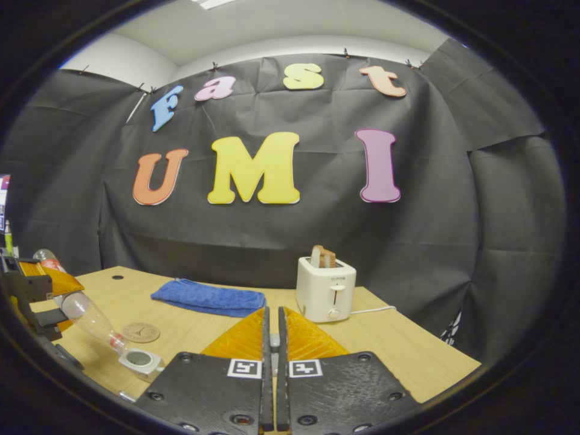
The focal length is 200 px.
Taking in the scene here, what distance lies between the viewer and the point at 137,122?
81.1 cm

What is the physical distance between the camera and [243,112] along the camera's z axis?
2.428ft

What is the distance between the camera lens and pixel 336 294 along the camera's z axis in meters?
0.413

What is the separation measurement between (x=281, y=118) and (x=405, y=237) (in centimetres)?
71.1

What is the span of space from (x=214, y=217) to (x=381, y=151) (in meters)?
0.659

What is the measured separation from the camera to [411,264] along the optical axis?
1.871 ft

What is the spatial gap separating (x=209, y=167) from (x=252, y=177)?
0.206m

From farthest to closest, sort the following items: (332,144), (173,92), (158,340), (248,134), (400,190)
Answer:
(173,92)
(248,134)
(332,144)
(400,190)
(158,340)

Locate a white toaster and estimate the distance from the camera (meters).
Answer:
(326, 289), 0.414 meters

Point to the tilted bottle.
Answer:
(89, 318)

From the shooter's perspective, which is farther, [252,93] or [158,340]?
[252,93]

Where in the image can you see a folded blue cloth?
[208,298]

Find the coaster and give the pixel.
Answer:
[141, 331]

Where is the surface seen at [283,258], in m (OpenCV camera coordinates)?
(-0.023, 0.162, 0.657)

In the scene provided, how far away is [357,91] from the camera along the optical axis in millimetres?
663

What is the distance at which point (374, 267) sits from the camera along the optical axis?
2.057 ft

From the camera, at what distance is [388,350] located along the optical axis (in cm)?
26.5

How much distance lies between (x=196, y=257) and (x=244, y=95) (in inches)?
34.67

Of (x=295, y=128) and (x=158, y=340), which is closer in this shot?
(x=158, y=340)

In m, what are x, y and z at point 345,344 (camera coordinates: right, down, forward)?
(0.125, 0.304, 0.318)

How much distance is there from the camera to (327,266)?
0.502 meters
